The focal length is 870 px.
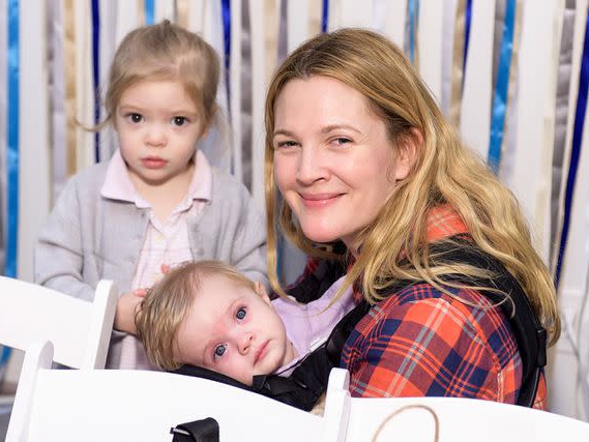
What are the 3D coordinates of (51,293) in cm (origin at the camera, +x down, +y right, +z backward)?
(12, -39, -140)

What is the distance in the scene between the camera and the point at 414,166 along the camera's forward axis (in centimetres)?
144

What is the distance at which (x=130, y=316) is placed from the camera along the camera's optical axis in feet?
5.63

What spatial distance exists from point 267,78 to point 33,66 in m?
0.66

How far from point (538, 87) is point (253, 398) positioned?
140 centimetres

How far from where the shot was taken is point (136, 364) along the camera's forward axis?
179 cm

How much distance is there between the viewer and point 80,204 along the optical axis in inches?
75.0

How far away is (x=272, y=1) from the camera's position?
85.9 inches

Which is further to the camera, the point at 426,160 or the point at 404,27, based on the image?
the point at 404,27

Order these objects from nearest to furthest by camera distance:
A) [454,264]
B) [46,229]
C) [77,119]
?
[454,264] → [46,229] → [77,119]

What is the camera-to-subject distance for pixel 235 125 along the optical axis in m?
2.26

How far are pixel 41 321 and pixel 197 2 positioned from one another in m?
1.11

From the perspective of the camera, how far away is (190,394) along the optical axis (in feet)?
3.42

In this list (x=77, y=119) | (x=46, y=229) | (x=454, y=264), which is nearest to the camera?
(x=454, y=264)

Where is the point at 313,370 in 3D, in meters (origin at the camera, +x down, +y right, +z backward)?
(0.24, 0.03, -1.41)

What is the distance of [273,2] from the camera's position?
2.18 m

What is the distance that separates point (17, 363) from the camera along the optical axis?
261 centimetres

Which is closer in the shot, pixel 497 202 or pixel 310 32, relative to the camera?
pixel 497 202

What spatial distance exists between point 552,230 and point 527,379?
97 centimetres

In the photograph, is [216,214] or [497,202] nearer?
[497,202]

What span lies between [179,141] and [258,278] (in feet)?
1.12

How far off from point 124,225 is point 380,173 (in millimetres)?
710

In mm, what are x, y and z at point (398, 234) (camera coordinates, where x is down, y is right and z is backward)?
(21, 159, -1334)
